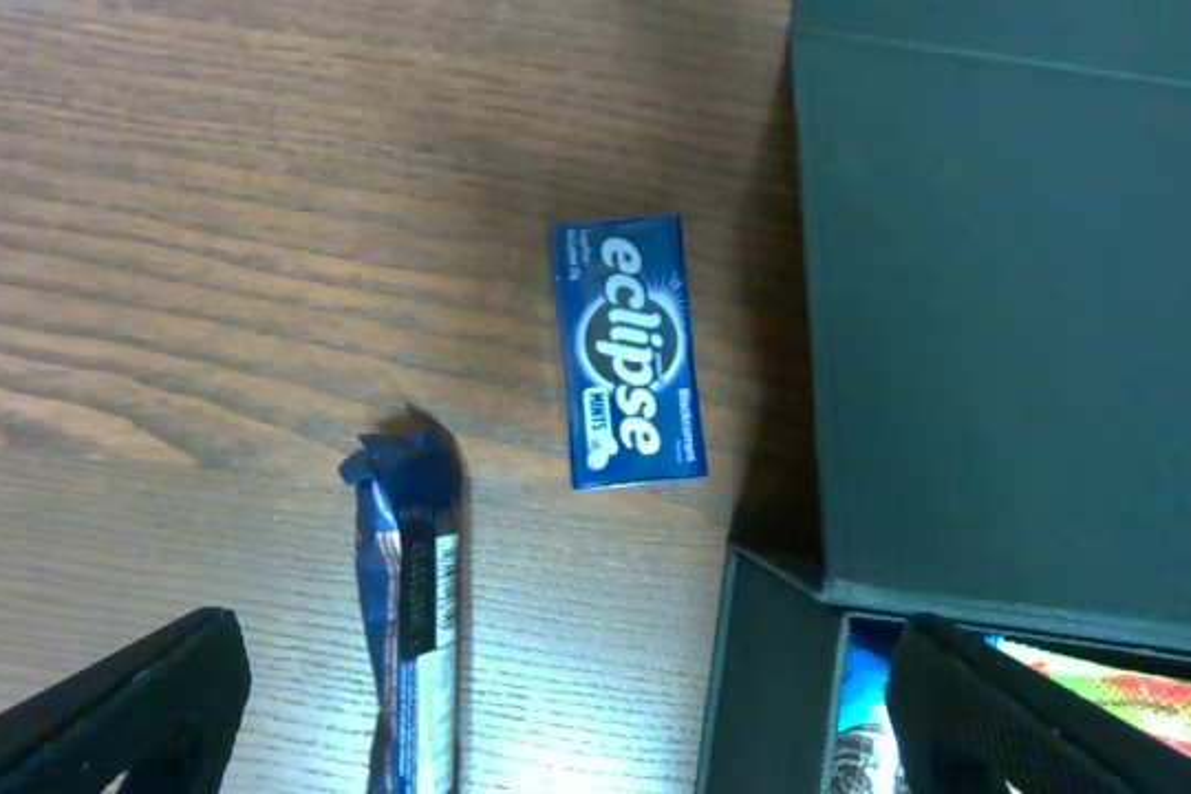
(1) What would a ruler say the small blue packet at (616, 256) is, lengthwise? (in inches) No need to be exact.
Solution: It measures roughly 3 in.
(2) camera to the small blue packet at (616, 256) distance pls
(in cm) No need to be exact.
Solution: About 20 cm.
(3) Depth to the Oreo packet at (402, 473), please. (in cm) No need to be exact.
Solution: Roughly 20 cm.
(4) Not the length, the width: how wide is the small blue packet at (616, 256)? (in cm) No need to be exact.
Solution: Approximately 4 cm.
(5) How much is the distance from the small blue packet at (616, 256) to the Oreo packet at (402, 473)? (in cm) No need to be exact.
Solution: They're about 9 cm apart.
